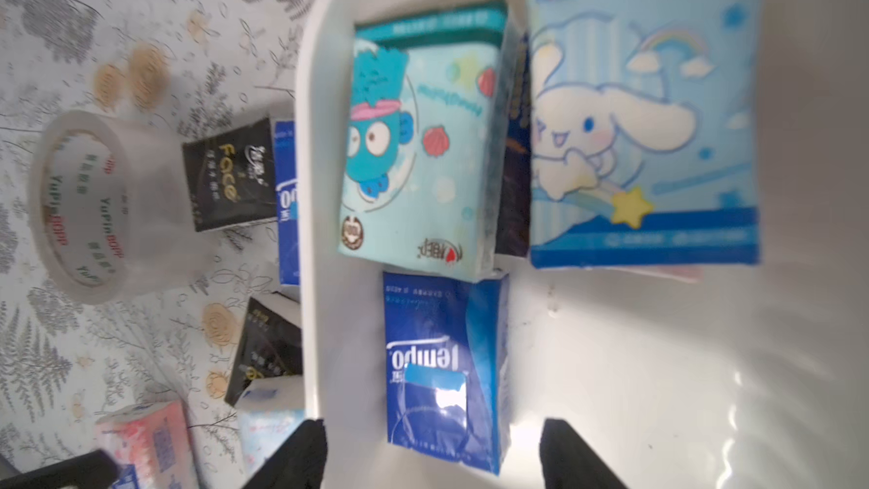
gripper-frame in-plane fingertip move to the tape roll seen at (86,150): 20.6 cm to the left and 5.0 cm up.
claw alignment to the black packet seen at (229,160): 10.6 cm to the left and 5.0 cm up.
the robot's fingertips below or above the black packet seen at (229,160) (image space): Below.
